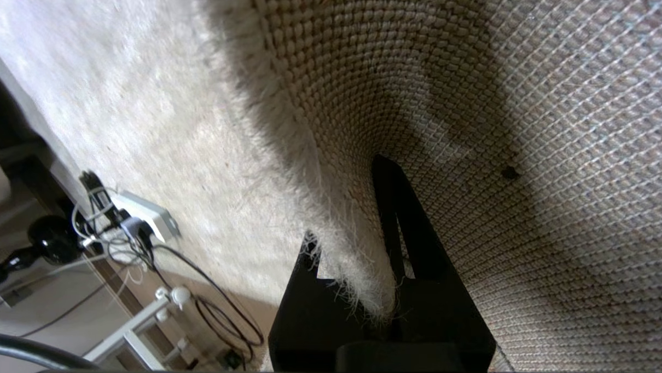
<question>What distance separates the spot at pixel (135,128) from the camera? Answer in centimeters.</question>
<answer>Roughly 51.1 centimeters</answer>
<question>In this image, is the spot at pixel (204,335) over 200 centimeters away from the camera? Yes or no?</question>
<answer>No</answer>
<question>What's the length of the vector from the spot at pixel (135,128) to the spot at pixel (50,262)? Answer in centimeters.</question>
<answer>Roughly 136.2 centimeters</answer>
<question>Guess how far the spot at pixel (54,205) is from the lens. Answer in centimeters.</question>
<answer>Roughly 146.7 centimeters</answer>
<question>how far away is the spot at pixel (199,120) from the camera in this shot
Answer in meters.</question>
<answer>Roughly 0.378 meters</answer>
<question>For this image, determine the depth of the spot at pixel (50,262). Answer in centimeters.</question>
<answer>Roughly 146.4 centimeters</answer>
